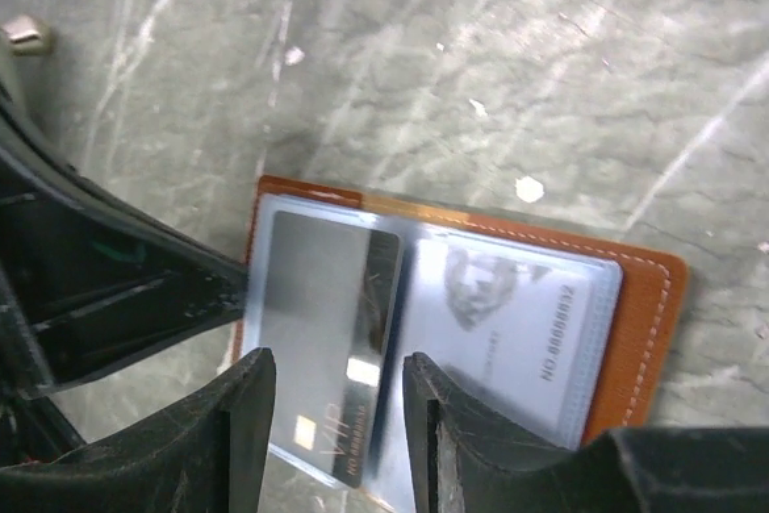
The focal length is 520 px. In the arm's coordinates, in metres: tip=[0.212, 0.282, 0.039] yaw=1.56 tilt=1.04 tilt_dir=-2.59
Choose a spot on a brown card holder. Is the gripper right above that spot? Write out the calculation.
Brown card holder: at (653, 288)
Spot straight below the gripper: (381, 350)
Error right in the picture ~ 0.073 m
Error up in the picture ~ 0.022 m
Picture right, in the arm's axes = (cos(yaw), sin(yaw)) = (cos(1.56), sin(1.56)) = (0.011, 1.000)
Picture up, in the arm's axes = (-sin(yaw), cos(yaw)) = (-1.000, 0.011)
Move = error right * picture right + error up * picture up = 0.073 * (0.011, 1.000) + 0.022 * (-1.000, 0.011) = (-0.021, 0.073) m
Target = tip + move = (0.212, 0.282) + (-0.021, 0.073) = (0.191, 0.355) m
Distance to move = sqrt((-0.021)**2 + 0.073**2) = 0.076 m
Lined up (within 0.02 m)? 0.076 >= 0.02, so no
